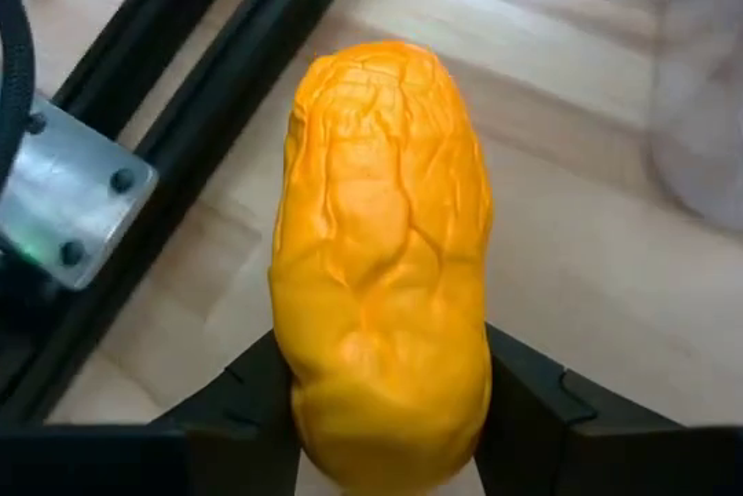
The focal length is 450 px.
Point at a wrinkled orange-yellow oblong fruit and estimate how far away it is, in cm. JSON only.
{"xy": [383, 229], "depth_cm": 7.6}
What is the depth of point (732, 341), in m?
0.122
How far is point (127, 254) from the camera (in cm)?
16.1
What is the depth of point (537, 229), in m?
0.143
